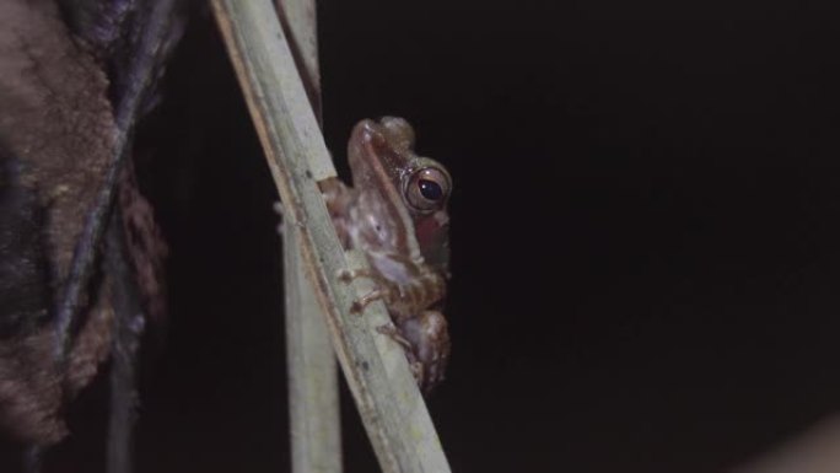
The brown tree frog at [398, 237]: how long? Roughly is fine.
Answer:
approximately 4 cm
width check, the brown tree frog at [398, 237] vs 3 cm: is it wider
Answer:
no
